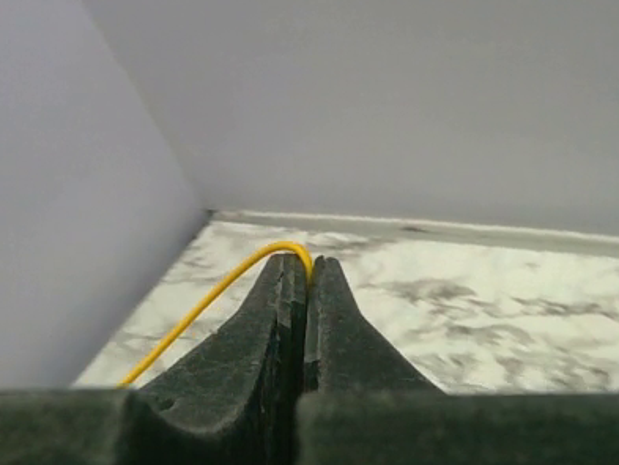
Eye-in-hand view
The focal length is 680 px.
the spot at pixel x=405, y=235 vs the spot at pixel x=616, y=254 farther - The spot at pixel x=405, y=235
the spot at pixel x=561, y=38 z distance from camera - 59.1cm
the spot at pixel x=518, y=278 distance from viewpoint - 71.0cm
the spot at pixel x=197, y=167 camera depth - 100.7cm
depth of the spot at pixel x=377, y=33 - 68.5cm
